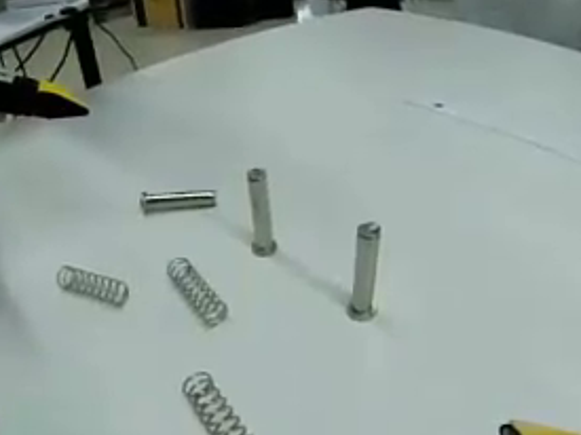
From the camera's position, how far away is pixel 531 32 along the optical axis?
3.217 feet

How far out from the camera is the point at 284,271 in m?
0.28

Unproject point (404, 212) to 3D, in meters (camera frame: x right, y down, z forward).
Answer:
(0.085, -0.004, 0.327)

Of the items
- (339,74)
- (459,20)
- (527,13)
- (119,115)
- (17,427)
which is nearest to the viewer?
(17,427)

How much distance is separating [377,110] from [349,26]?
0.50 m

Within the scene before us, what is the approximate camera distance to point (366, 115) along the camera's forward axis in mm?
480

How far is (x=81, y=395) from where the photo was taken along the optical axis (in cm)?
20.1

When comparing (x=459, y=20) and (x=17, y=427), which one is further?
(x=459, y=20)

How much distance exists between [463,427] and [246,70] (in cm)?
58.1

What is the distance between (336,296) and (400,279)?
42mm

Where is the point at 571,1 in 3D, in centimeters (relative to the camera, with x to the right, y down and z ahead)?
(75.2, -56.3, 90.7)

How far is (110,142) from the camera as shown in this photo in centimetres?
46.4

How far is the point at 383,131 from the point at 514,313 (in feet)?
0.82

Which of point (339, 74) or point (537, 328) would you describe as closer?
point (537, 328)

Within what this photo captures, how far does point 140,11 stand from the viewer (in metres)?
4.79

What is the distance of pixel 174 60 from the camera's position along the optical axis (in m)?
0.74

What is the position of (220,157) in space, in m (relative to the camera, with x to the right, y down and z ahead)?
(-0.064, -0.056, 0.412)

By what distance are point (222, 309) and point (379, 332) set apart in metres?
0.09

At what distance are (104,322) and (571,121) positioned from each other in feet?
1.80

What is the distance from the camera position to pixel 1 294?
0.26 metres

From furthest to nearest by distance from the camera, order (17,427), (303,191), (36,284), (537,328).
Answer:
(303,191) → (36,284) → (537,328) → (17,427)

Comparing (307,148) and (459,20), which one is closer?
(307,148)

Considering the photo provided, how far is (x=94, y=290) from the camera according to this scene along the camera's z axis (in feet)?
0.87
